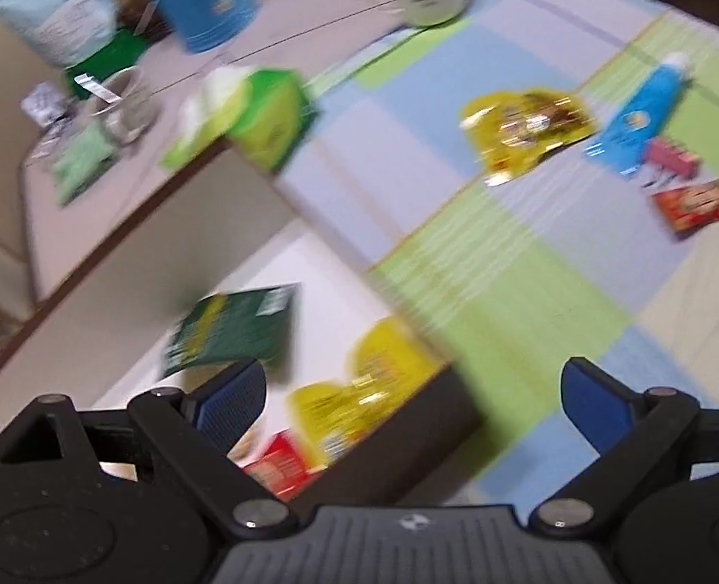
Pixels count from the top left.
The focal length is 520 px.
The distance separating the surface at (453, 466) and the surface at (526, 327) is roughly 0.106 m.
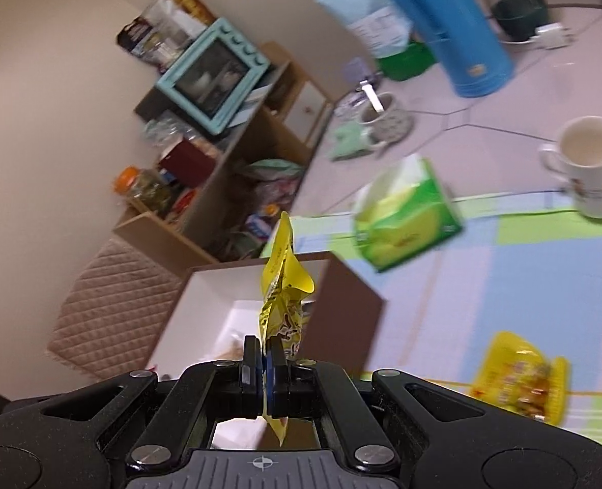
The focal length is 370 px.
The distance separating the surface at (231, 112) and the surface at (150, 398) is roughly 1.393 m.
